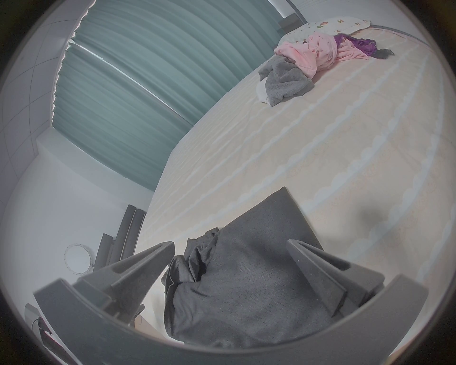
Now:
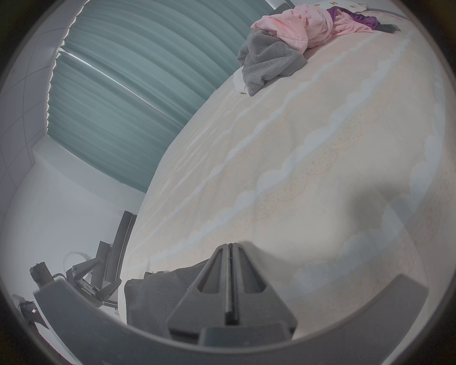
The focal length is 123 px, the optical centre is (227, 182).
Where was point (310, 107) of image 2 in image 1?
[315, 122]
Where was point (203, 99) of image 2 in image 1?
[214, 100]
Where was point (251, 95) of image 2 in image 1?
[271, 105]
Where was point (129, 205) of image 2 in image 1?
[132, 199]
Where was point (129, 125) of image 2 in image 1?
[138, 120]
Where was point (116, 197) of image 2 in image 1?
[120, 191]
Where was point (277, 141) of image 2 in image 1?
[297, 139]
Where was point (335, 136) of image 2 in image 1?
[327, 138]
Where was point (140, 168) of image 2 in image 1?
[146, 163]
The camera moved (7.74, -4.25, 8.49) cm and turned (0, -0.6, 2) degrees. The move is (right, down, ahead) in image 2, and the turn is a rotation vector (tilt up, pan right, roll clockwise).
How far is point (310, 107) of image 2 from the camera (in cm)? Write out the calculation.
Same point in image 1: (315, 122)
Lens distortion: too large to triangulate
Estimated depth ≈ 10.0 cm
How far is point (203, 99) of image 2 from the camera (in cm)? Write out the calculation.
Same point in image 1: (214, 100)
Lens distortion: too large to triangulate
Estimated depth ≈ 121.0 cm
